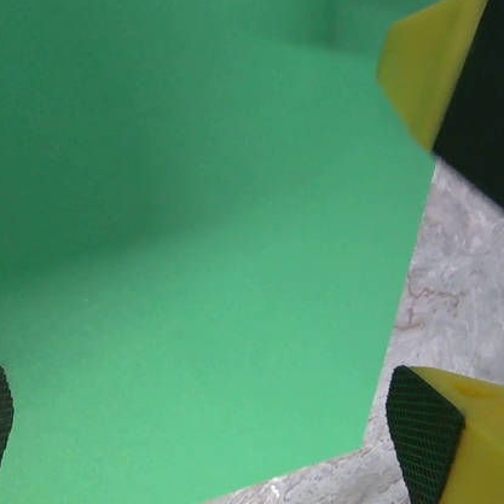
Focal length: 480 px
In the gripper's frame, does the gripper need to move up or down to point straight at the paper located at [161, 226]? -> up
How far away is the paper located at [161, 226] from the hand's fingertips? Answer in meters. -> 0.039
